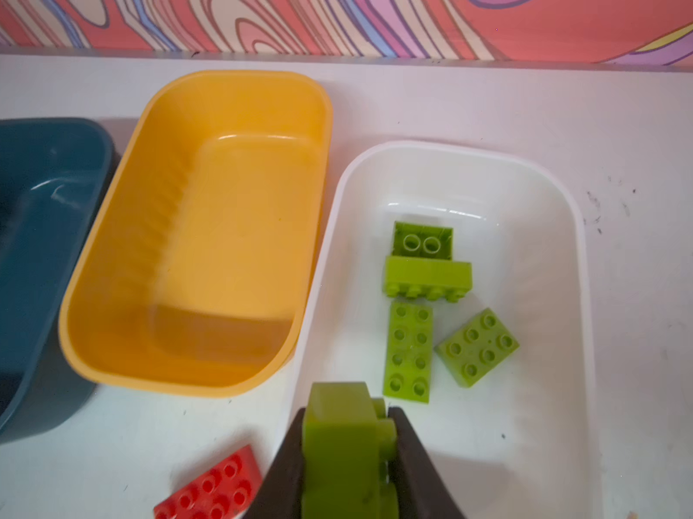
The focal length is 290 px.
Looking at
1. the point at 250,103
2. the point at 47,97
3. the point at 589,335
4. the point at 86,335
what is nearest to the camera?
the point at 589,335

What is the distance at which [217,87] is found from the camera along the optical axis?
0.863 feet

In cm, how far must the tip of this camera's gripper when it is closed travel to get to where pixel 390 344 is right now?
11.9

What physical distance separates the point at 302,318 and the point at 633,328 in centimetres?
25.5

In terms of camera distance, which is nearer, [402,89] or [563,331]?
[563,331]

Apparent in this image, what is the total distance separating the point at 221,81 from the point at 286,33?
0.516ft

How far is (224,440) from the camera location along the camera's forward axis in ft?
0.717

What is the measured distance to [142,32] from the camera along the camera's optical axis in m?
0.381

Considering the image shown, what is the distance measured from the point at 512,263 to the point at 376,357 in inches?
5.33

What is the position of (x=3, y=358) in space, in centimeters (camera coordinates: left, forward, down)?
(29.6, 24.9, 8.0)

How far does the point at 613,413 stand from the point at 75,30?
2.321 ft

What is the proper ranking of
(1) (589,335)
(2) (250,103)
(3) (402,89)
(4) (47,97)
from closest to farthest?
(1) (589,335) → (2) (250,103) → (3) (402,89) → (4) (47,97)

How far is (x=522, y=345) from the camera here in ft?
0.727

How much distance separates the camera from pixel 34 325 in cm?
25.7

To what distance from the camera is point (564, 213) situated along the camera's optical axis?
0.196 metres

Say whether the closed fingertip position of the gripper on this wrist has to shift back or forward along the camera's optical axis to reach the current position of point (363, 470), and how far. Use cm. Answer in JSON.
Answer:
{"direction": "back", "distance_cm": 2.1}

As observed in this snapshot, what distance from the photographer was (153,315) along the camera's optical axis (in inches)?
9.72

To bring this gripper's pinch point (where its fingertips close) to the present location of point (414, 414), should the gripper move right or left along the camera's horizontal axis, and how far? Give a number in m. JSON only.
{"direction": "right", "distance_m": 0.051}

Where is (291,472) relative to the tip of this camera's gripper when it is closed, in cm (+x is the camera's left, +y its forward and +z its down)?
(1.1, -2.8, -0.4)

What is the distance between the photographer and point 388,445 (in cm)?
7.7

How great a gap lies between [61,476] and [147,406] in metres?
0.073

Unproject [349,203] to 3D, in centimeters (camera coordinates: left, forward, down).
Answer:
(-0.2, 21.6, -3.9)

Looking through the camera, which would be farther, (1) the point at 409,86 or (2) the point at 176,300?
(1) the point at 409,86

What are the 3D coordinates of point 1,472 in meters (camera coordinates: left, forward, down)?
(0.265, 0.222, 0.153)

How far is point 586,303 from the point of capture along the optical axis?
0.172m

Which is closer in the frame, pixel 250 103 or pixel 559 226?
pixel 559 226

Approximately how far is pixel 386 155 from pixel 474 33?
237 mm
